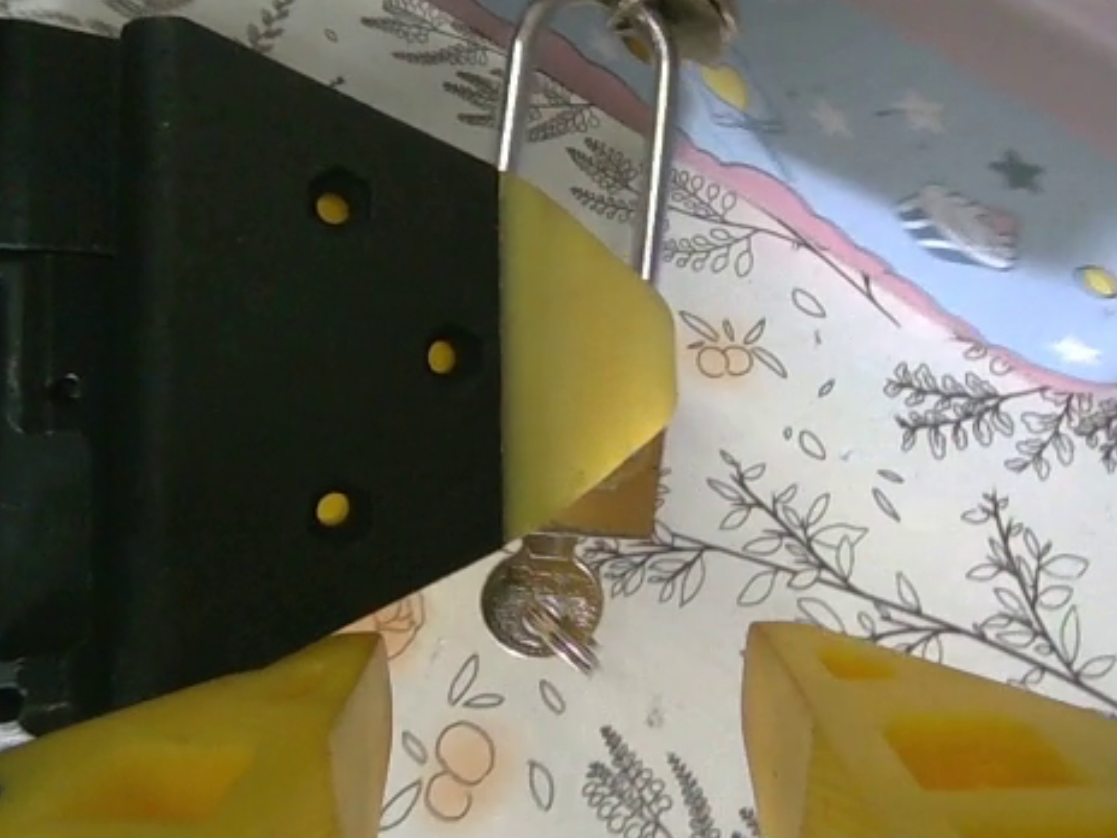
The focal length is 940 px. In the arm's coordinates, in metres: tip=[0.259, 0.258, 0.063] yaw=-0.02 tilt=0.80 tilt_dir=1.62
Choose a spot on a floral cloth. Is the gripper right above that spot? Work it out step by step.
Floral cloth: at (932, 533)
Where the gripper would land: (587, 672)
Gap right in the image ≈ 0.053 m
Gap up in the image ≈ 0.019 m
Image right, in the arm's axes = (cos(yaw), sin(yaw)) = (cos(-0.02), sin(-0.02)) = (1.000, -0.020)
Image up, in the arm's axes = (-sin(yaw), cos(yaw)) = (0.020, 1.000)
Move = gap right × image right + gap up × image up = 0.053 × (1.000, -0.020) + 0.019 × (0.020, 1.000) = (0.053, 0.018) m
Target = tip + move = (0.259, 0.258) + (0.053, 0.018) = (0.312, 0.276) m
Distance to move = √(0.053² + 0.018²) = 0.056 m
Lined up (within 0.02 m)? 0.056 ≥ 0.02, so no
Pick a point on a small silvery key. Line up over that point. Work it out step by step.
Small silvery key: at (542, 605)
Where the gripper would land: (587, 672)
Gap right in the image ≈ -0.005 m
Gap up in the image ≈ 0.009 m
Image right, in the arm's axes = (cos(yaw), sin(yaw)) = (cos(-0.02), sin(-0.02)) = (1.000, -0.020)
Image up, in the arm's axes = (-sin(yaw), cos(yaw)) = (0.020, 1.000)
Move = gap right × image right + gap up × image up = -0.005 × (1.000, -0.020) + 0.009 × (0.020, 1.000) = (-0.005, 0.009) m
Target = tip + move = (0.259, 0.258) + (-0.005, 0.009) = (0.254, 0.267) m
Distance to move = √((-0.005)² + 0.009²) = 0.010 m
Already lined up (within 0.02 m)? 0.010 < 0.02, so yes
